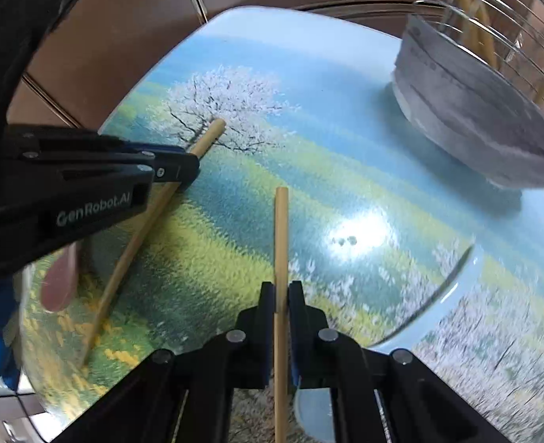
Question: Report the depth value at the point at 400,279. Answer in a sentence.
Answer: I'd say 12.8 centimeters.

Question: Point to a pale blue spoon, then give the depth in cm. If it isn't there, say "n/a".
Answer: 435,301, 11.9 centimeters

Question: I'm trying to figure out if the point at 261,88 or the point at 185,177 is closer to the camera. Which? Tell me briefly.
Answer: Looks like the point at 185,177.

